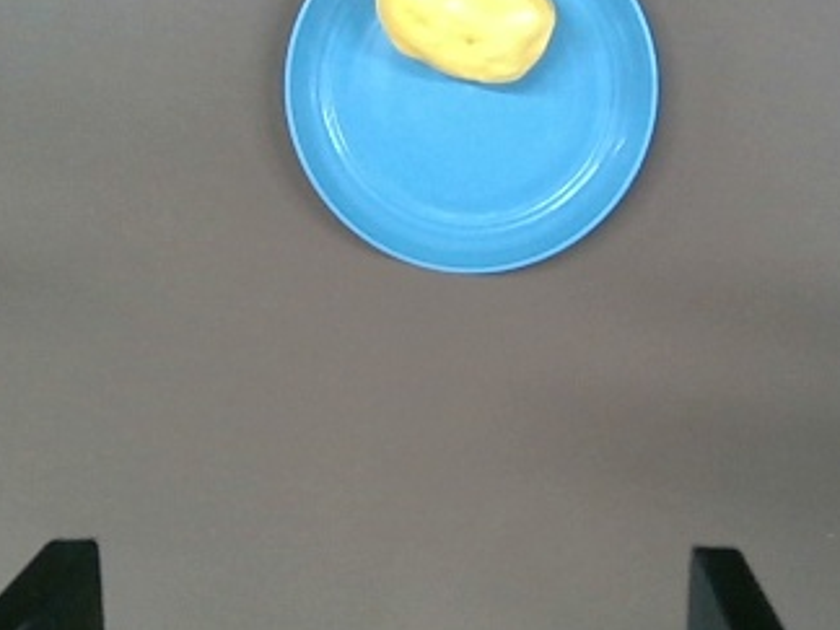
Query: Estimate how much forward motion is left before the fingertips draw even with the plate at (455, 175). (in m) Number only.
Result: 0.396
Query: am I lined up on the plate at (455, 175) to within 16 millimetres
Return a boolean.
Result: false
